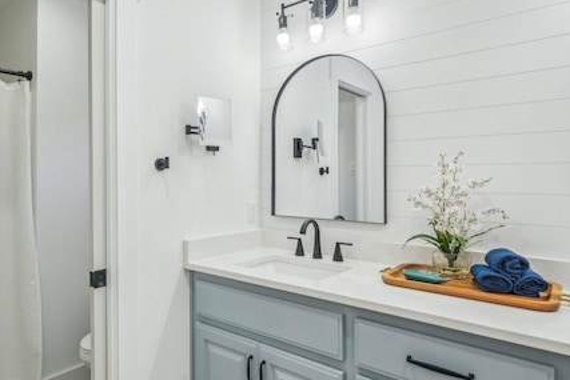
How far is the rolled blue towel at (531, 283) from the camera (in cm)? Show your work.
Edges: (513, 285), (549, 285)
Real span ~ 11.4 cm
Span in pixels = 549 - 513 = 36 px
Focal length ~ 390 px
Depth = focal length * real span / span in pixels = 390 * 11.4 / 36 = 123.5 cm
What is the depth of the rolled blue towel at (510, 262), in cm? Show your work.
Edges: (486, 252), (526, 272)
Real span ~ 14.5 cm
Span in pixels = sqrt((526 - 486)**2 + (272 - 252)**2) = 45 px
Depth = focal length * real span / span in pixels = 390 * 14.5 / 45 = 125.7 cm
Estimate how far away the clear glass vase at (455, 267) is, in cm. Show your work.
Edges: (431, 262), (470, 262)
Real span ~ 15.6 cm
Span in pixels = 470 - 431 = 39 px
Depth = focal length * real span / span in pixels = 390 * 15.6 / 39 = 156.0 cm
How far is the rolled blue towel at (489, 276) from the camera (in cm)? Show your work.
Edges: (470, 270), (511, 291)
Real span ~ 15.2 cm
Span in pixels = sqrt((511 - 470)**2 + (291 - 270)**2) = 46 px
Depth = focal length * real span / span in pixels = 390 * 15.2 / 46 = 128.9 cm
